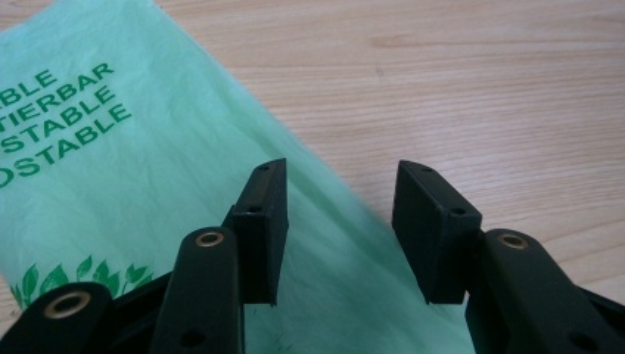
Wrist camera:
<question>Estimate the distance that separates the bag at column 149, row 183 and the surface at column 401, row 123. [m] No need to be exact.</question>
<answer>About 0.10 meters.</answer>
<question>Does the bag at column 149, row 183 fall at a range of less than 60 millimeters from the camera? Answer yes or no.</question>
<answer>No.</answer>
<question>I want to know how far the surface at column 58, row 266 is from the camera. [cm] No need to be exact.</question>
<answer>About 10 centimeters.</answer>
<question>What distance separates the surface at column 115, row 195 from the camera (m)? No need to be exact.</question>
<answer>About 0.11 meters.</answer>
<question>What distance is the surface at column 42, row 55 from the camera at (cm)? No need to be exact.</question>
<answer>About 14 centimeters.</answer>
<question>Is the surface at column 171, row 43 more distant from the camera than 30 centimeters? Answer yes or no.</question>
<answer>No.</answer>
